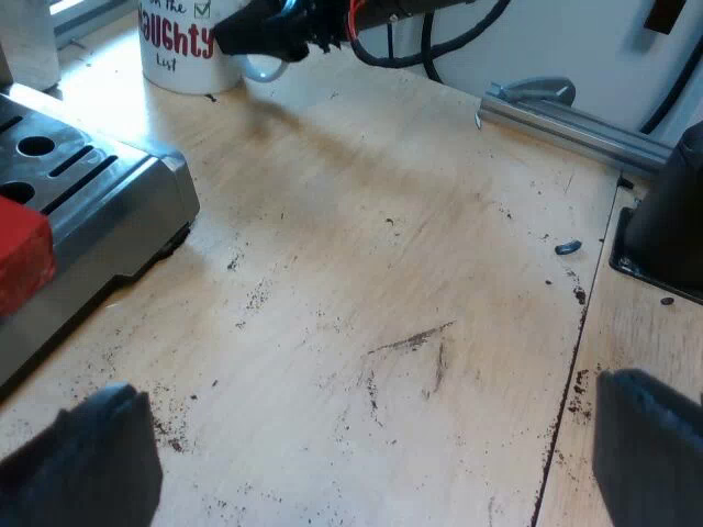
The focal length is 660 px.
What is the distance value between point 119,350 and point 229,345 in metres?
0.056

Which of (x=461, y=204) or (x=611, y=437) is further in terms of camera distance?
(x=461, y=204)

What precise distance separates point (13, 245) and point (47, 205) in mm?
220

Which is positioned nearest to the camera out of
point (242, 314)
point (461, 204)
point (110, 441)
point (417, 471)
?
point (110, 441)

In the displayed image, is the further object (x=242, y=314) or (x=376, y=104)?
(x=376, y=104)

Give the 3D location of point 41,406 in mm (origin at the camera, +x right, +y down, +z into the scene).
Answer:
(-152, 60, 319)

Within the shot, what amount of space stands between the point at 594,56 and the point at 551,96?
0.489m

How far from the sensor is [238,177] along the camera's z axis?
47.4 centimetres

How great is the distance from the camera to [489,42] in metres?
1.099

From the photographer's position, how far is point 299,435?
33.5cm

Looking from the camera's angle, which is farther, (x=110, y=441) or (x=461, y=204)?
(x=461, y=204)

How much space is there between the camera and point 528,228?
19.52 inches

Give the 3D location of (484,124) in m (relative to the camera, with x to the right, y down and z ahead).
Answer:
(0.110, -0.138, 0.592)

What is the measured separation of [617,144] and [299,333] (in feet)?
1.132

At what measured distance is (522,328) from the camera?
41.9 centimetres

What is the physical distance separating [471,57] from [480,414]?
89.6 centimetres

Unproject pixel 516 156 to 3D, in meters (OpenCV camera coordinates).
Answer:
(0.132, -0.105, 0.564)

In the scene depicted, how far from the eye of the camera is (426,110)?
23.31 inches

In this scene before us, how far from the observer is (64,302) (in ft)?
1.062

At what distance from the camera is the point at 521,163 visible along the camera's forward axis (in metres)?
0.558

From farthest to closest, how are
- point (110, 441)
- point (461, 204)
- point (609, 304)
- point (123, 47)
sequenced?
point (123, 47), point (461, 204), point (609, 304), point (110, 441)

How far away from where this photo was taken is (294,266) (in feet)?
1.379

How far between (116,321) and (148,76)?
25.7cm
